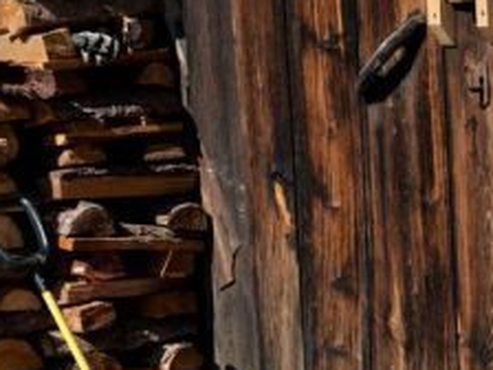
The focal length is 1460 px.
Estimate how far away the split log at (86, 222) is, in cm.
497.3
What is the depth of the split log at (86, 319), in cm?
498.0
